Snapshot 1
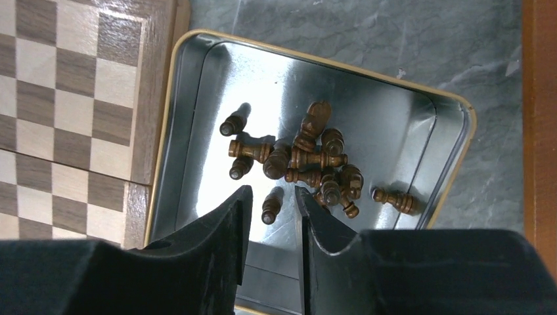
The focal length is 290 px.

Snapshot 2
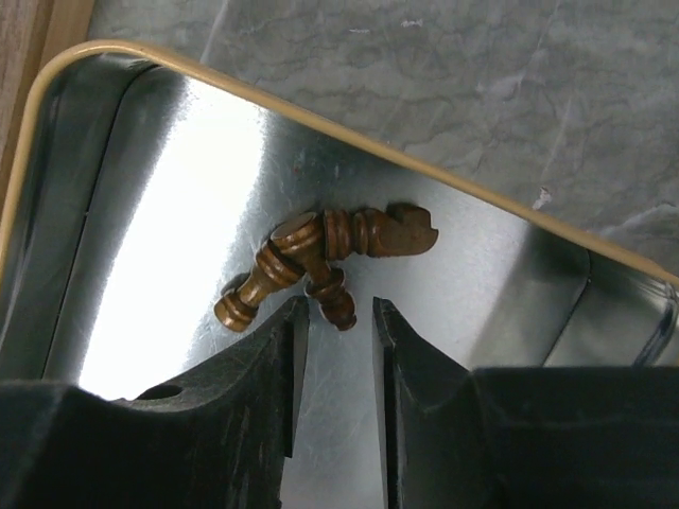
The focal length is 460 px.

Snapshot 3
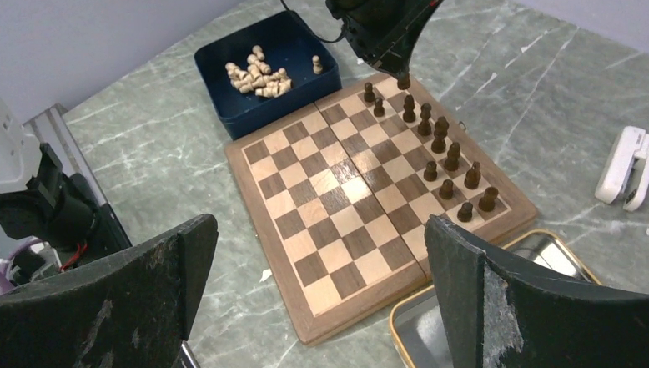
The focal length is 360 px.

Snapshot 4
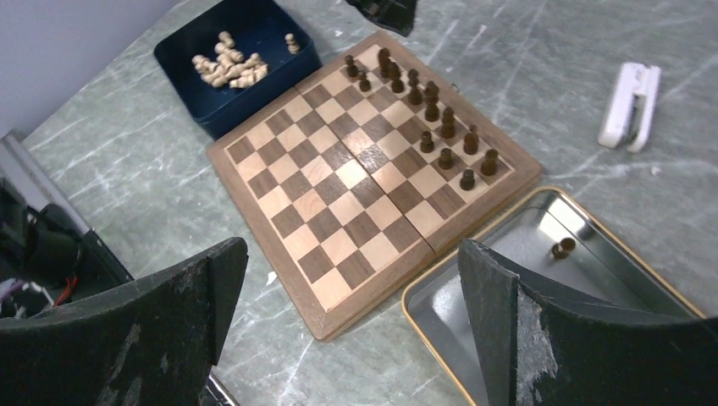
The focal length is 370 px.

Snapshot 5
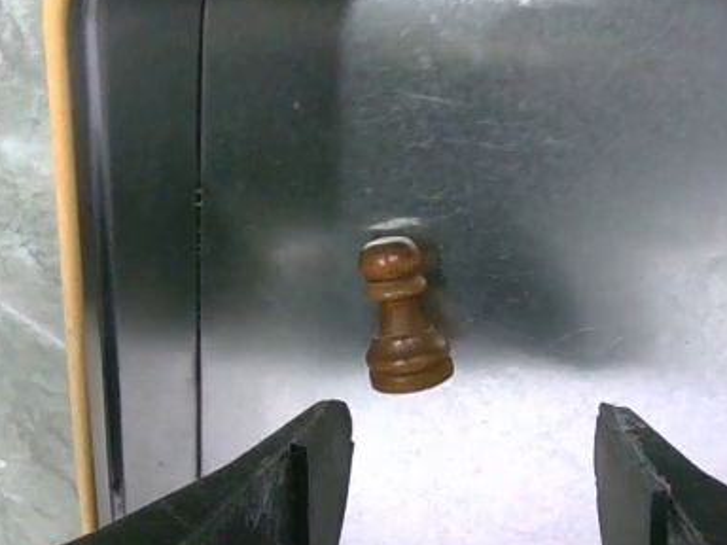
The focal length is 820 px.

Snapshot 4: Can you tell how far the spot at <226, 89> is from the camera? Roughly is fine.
0.54 metres

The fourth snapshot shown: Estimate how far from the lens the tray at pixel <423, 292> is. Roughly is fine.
0.36 metres

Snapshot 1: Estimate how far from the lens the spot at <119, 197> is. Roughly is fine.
0.23 metres

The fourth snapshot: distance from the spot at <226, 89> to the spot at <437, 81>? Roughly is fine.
0.31 metres

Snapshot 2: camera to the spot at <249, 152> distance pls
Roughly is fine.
0.15 metres

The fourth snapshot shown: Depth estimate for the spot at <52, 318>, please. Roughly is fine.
0.07 metres

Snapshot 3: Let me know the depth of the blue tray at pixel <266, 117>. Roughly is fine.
0.51 metres

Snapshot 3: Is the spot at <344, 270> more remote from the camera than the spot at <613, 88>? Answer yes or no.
no

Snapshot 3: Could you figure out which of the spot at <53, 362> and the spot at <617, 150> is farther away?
the spot at <617, 150>

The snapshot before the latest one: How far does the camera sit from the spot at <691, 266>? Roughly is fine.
0.34 metres

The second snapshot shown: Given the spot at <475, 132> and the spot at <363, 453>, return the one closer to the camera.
the spot at <475, 132>

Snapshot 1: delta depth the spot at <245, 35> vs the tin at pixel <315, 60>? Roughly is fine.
0.05 metres

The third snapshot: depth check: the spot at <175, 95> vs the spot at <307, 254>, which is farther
the spot at <175, 95>

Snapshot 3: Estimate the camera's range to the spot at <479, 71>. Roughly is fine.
0.53 metres

